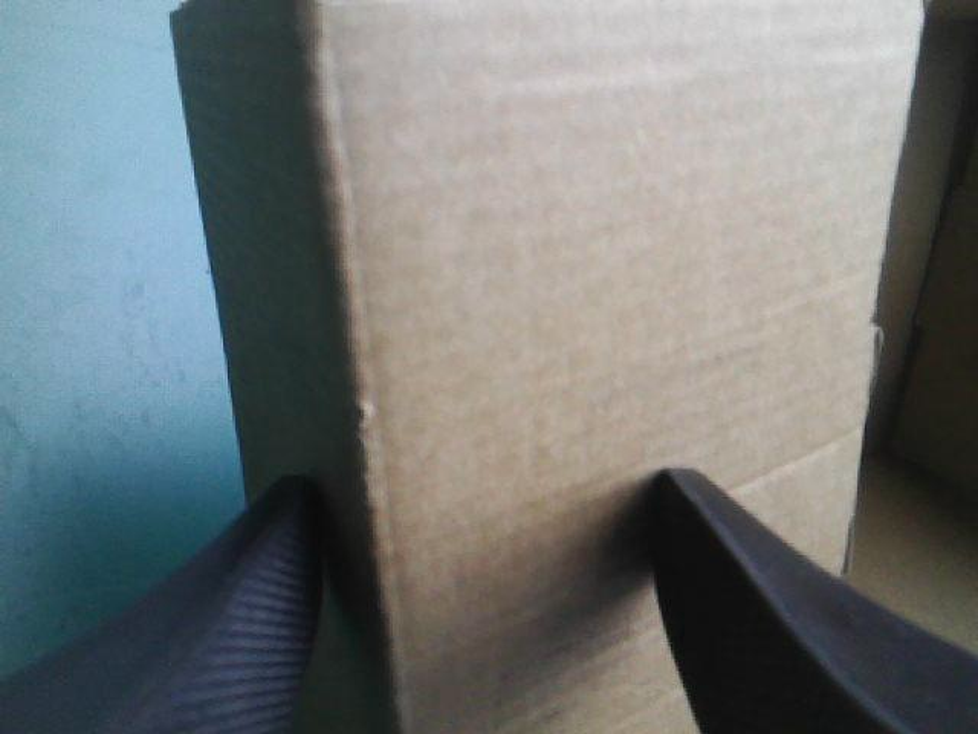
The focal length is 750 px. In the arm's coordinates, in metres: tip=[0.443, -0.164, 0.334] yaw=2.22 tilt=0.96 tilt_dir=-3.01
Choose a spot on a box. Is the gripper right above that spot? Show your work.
Box: pixel (544, 251)
Spot straight below the gripper: (492, 527)
Gap right in the picture ≈ -0.016 m (measured parallel to the ground, though from here the point appears right of the landing spot)
Gap up in the picture ≈ 0.028 m
Picture right, in the arm's axes = (cos(yaw), sin(yaw)) = (cos(2.22), sin(2.22)) = (-0.605, 0.797)
Picture up, in the arm's axes = (-sin(yaw), cos(yaw)) = (-0.797, -0.605)
Move = gap right · picture right + gap up · picture up = -0.016 · (-0.605, 0.797) + 0.028 · (-0.797, -0.605) = (-0.013, -0.030) m
New position = tip + move = (0.443, -0.164) + (-0.013, -0.030) = (0.430, -0.194) m
Length of the move = √((-0.013)² + (-0.030)²) = 0.033 m
Lined up (within 0.02 m)? 0.033 ≥ 0.02, so no
